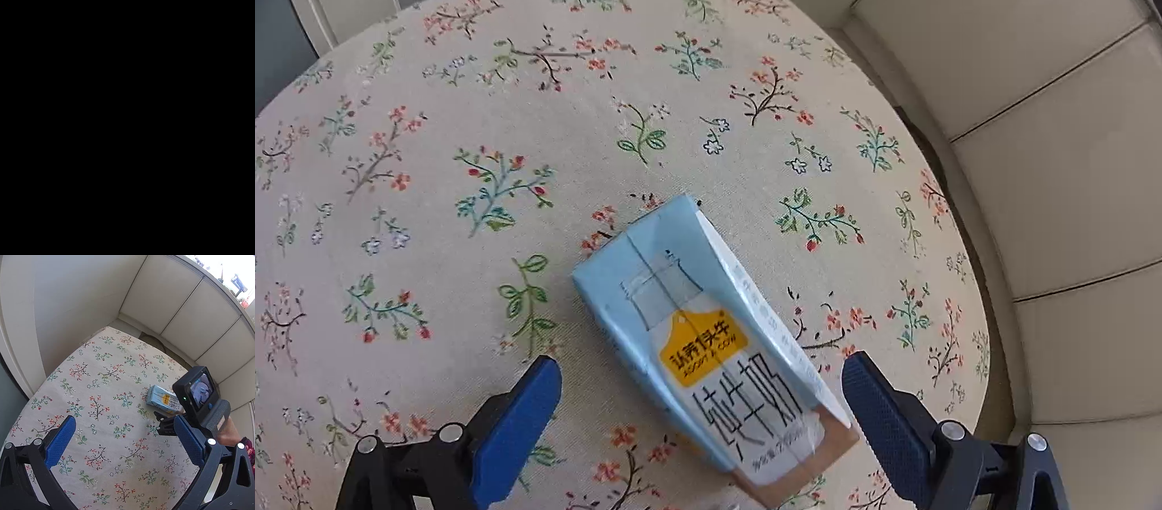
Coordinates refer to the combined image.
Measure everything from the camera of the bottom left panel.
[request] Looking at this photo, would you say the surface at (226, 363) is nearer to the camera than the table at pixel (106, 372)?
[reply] Nope
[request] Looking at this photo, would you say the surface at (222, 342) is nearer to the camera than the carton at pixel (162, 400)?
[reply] Nope
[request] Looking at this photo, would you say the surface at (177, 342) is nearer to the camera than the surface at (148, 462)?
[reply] Nope
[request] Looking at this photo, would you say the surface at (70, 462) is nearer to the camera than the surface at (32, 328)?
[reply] Nope
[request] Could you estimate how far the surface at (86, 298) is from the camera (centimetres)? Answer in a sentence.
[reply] Seen from the camera, the surface at (86, 298) lies at a depth of 39.5 cm.
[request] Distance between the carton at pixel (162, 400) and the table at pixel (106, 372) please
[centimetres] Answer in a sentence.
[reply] The 3D distance between the carton at pixel (162, 400) and the table at pixel (106, 372) comes to 16.9 cm.
